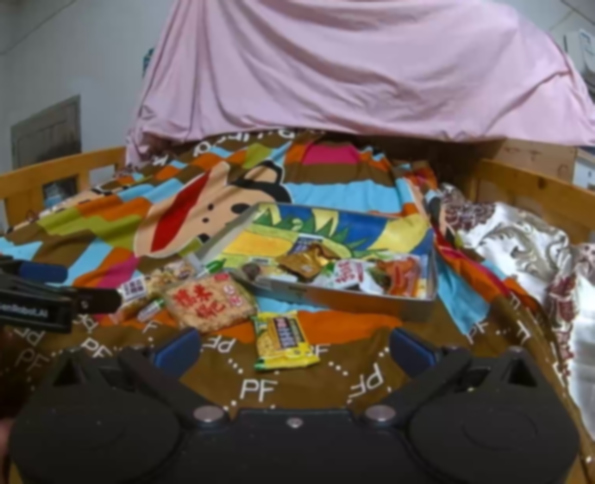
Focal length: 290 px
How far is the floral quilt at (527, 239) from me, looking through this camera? 35.4 cm.
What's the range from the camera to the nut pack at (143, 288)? 33.6 cm.
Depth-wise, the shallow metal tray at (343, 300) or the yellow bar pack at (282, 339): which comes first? The yellow bar pack.
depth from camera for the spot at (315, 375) 24.7 cm.
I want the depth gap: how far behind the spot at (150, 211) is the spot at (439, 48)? 8.0 cm.
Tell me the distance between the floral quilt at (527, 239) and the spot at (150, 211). 65.4 cm.
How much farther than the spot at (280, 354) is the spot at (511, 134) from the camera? 29.6 cm.
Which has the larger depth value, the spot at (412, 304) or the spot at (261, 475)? The spot at (412, 304).
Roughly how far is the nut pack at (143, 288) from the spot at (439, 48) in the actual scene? 84.9 cm.
